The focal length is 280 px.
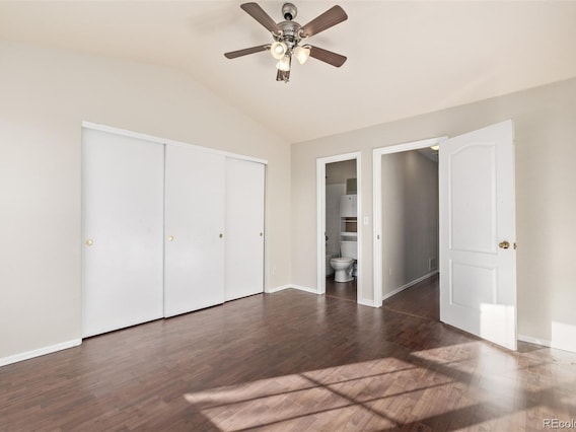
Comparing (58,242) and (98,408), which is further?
(58,242)

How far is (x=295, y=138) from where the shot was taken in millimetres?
4772

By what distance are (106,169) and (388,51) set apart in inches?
121

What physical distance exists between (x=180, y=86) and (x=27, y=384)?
3273 mm

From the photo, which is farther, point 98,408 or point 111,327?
point 111,327

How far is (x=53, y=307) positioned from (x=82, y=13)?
2546 millimetres

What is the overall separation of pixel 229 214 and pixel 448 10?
3284 mm

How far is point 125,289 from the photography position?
3101 millimetres

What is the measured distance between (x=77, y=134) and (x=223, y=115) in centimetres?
183

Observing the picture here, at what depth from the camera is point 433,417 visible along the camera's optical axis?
1738 millimetres

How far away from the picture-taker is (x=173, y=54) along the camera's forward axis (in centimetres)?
309

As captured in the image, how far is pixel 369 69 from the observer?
2957 mm

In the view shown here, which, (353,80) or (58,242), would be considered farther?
(353,80)

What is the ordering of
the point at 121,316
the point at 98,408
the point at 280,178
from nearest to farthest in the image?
1. the point at 98,408
2. the point at 121,316
3. the point at 280,178

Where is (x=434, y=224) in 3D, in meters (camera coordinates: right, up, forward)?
(3.09, -0.18, 6.03)

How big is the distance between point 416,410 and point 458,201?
2.18 metres

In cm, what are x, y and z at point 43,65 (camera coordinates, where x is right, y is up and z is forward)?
(-223, 137, 254)

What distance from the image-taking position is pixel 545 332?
274cm

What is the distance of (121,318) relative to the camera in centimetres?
307

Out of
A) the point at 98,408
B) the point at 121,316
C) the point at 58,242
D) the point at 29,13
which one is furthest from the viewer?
the point at 121,316

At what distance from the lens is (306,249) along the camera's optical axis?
15.7ft

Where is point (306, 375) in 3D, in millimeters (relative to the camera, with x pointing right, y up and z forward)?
(143, -1236, 2192)

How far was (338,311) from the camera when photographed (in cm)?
370
